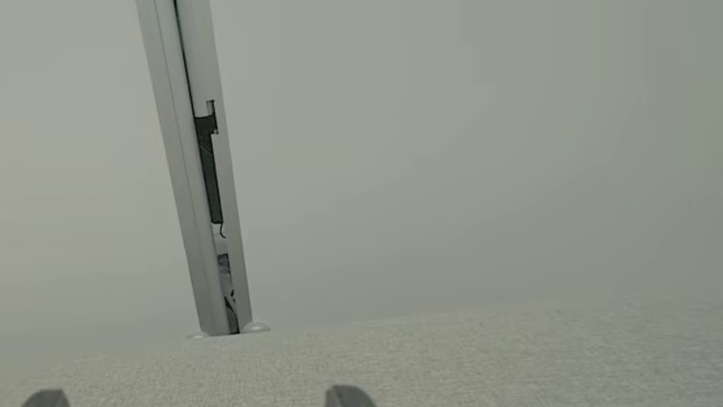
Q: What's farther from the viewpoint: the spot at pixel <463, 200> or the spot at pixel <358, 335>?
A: spot at pixel <463, 200>
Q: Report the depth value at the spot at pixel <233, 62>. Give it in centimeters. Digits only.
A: 66.7
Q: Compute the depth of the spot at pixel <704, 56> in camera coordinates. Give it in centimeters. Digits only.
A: 73.7
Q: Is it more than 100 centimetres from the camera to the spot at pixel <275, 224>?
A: nope
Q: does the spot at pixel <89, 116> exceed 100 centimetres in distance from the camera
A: nope
